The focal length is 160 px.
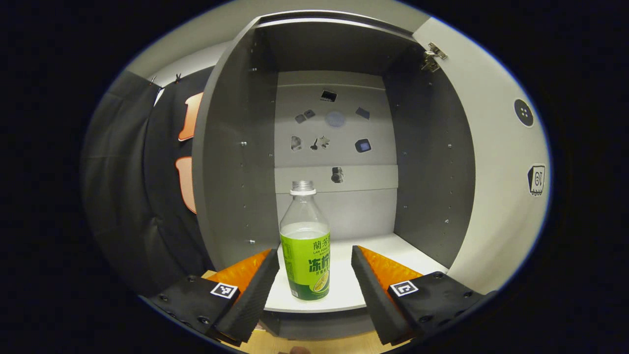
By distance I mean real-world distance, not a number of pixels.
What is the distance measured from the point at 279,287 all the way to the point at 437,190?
38.0 cm

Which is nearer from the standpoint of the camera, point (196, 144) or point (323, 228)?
point (196, 144)

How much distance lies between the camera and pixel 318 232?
0.546 ft

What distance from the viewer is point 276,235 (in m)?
0.385

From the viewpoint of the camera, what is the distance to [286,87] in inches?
16.42

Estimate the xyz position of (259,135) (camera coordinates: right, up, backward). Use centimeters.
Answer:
(-10.9, 10.1, -29.6)

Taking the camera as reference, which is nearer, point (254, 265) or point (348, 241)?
point (254, 265)

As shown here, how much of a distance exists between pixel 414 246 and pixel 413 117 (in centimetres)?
37.9

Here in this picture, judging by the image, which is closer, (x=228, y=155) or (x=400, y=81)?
(x=228, y=155)

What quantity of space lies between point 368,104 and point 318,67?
0.714 feet

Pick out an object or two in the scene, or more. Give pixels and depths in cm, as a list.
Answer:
- cabinet (236, 147): 19.4 cm
- bottle (304, 240): 16.0 cm

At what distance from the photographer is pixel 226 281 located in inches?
3.01

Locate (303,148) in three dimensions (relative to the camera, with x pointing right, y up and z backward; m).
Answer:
(-0.027, 0.097, -0.427)

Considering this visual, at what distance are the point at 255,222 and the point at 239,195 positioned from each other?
3.10 inches

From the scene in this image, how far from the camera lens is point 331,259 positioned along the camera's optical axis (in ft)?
1.038

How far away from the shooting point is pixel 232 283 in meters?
0.076

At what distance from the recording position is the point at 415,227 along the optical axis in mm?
323

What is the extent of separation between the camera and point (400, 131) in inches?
14.96
